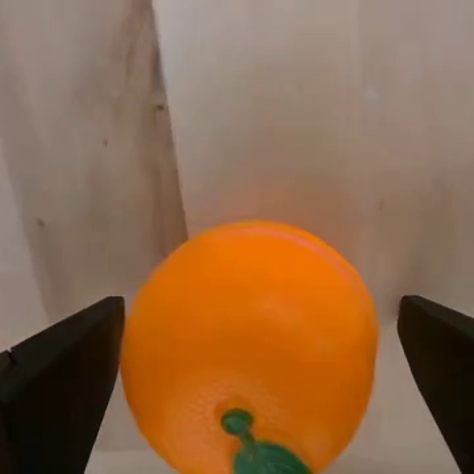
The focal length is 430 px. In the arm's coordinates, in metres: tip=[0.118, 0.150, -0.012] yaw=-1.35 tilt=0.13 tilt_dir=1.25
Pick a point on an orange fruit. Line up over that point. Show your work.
Orange fruit: at (250, 335)
Where the gripper would land: (272, 313)
Error right in the image: about -0.004 m
Error up in the image: about 0.010 m, after correcting for the viewing angle (in raw pixels, the point is below the landing spot)
Image right, in the arm's axes = (cos(yaw), sin(yaw)) = (cos(-1.35), sin(-1.35)) = (0.219, -0.976)
Image up, in the arm's axes = (-sin(yaw), cos(yaw)) = (0.976, 0.219)
Move = error right * image right + error up * image up = -0.004 * (0.219, -0.976) + 0.010 * (0.976, 0.219) = (0.009, 0.006) m
Goal = tip + move = (0.118, 0.150) + (0.009, 0.006) = (0.127, 0.156) m
Distance to move = sqrt(0.009^2 + 0.006^2) = 0.011 m
Lined up to begin with (within 0.02 m)? 0.011 < 0.02, so yes
